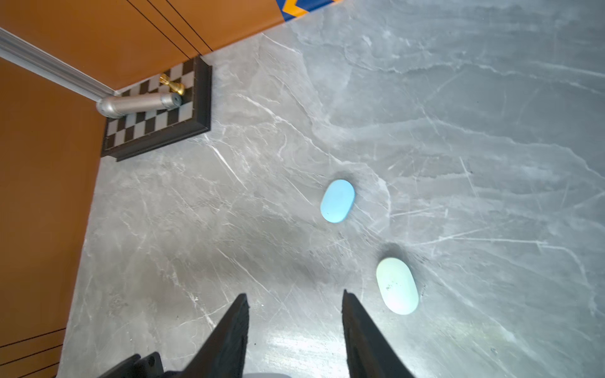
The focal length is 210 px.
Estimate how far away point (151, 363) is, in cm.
18.2
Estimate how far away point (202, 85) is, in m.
0.45
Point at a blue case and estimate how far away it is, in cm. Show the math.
Position in the image: (337, 202)
Edge pixels: (328, 221), (347, 181)
Size in pixels = √((347 - 328)² + (221 - 181)²) = 44 px
True size ≈ 5.9 cm
Distance = focal length × true size / size in pixels = 210 × 5.9 / 44 = 28.2 cm
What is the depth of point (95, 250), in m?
0.52
